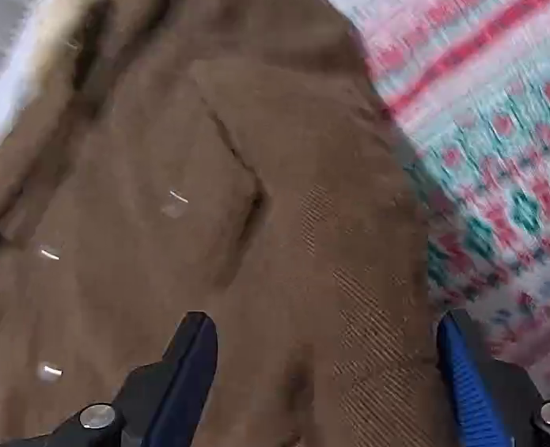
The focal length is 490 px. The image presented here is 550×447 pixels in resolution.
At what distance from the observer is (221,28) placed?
29.5 centimetres

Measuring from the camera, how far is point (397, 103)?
200 mm

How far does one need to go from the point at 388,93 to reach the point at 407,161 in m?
0.036

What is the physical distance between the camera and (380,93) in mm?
209

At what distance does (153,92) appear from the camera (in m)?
0.338

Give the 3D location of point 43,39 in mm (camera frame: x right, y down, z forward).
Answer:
(-367, -276, 661)

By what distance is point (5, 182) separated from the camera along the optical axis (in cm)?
51.0

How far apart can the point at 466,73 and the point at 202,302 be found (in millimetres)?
163

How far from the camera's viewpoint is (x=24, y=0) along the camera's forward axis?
2073mm

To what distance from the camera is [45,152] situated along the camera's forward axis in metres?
0.463

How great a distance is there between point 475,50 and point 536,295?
100mm

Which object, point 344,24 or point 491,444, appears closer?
point 491,444

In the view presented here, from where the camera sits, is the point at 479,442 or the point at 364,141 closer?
the point at 479,442

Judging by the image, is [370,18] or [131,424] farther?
[370,18]

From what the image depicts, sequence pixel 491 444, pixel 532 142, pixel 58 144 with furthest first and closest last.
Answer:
1. pixel 58 144
2. pixel 532 142
3. pixel 491 444

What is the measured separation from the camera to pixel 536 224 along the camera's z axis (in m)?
0.152

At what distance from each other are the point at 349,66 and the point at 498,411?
18.2 centimetres

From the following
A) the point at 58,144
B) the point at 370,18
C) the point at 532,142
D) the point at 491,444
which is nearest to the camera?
the point at 491,444

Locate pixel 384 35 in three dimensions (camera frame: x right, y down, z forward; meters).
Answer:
(0.051, -0.090, 0.216)

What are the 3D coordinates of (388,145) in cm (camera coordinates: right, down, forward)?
(4.3, -3.0, 18.3)

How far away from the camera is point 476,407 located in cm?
8.7

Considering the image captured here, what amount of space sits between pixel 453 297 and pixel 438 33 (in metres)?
0.114

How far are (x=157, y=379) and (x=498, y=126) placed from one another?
144 millimetres
